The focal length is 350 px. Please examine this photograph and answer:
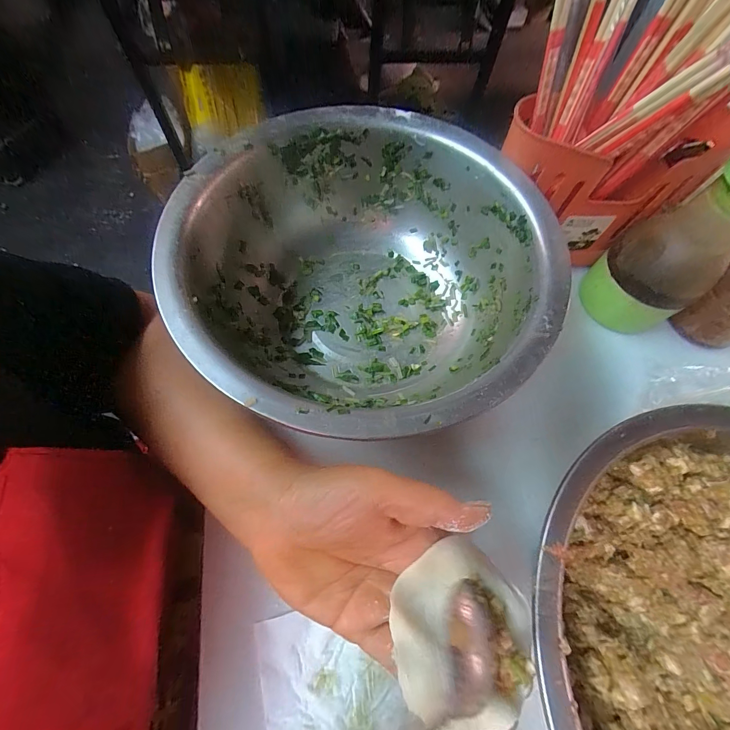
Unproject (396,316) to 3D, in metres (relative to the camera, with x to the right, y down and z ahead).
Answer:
(0.031, -0.048, 0.343)

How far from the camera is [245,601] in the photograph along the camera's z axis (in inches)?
9.77

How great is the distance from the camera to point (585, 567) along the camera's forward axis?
223mm

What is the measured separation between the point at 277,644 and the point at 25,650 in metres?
0.14

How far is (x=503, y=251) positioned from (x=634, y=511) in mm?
214

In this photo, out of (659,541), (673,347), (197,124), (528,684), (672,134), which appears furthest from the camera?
(197,124)

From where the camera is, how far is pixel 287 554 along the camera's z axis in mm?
182

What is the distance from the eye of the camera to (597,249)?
0.34 meters

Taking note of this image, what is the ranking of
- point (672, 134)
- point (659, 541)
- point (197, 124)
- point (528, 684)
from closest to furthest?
point (528, 684) → point (659, 541) → point (672, 134) → point (197, 124)

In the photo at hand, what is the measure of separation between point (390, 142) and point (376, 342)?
183mm

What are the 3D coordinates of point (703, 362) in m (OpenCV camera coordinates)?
(0.319, -0.002, 0.327)

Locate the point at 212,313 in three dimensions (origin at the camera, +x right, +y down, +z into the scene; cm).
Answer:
(-11.4, -3.8, 25.9)

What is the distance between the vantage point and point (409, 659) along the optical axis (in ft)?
0.56

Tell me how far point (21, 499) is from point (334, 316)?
0.25m

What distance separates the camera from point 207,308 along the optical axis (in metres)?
0.25

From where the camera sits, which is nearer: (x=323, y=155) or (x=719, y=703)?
(x=719, y=703)

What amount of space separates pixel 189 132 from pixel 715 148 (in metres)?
1.41

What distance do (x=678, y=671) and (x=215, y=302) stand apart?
373 millimetres

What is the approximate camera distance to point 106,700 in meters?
0.19

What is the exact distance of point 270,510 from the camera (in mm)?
186

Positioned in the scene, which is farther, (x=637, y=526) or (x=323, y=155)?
(x=323, y=155)

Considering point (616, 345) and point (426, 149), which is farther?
point (616, 345)

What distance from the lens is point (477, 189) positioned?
30.3 cm
